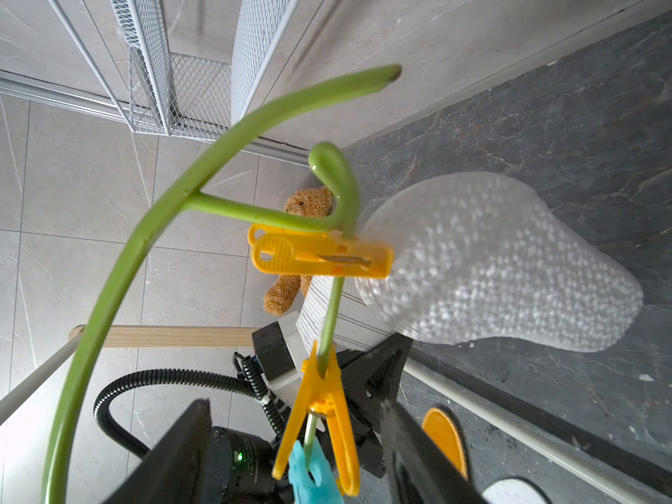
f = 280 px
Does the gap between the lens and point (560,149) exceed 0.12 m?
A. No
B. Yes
B.
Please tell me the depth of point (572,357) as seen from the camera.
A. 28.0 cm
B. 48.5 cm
A.
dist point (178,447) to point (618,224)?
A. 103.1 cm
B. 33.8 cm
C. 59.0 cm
B.
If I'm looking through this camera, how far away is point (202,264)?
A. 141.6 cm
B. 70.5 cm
B.
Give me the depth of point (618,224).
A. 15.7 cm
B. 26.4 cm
B.
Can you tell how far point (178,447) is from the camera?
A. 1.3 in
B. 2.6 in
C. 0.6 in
B.
